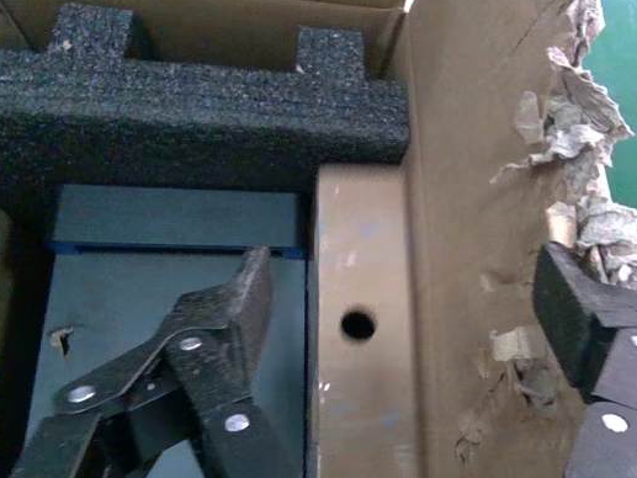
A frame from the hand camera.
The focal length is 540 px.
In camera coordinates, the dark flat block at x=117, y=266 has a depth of 0.375m.
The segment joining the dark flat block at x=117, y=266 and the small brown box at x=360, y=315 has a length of 0.178m.
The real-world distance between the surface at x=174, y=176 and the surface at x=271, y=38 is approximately 0.111m.
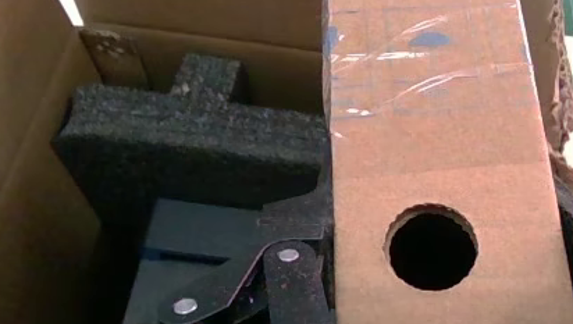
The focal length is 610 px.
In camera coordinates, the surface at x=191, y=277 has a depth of 0.466m.
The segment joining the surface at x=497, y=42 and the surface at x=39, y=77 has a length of 0.336m.
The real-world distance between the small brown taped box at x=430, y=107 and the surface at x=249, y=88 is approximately 0.345m.
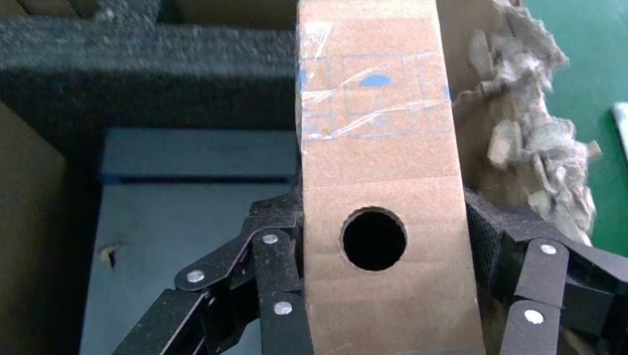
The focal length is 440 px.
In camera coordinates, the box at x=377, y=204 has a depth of 0.128m.
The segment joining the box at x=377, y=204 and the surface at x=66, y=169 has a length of 0.357m.
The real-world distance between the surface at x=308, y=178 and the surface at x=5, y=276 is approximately 0.293m.
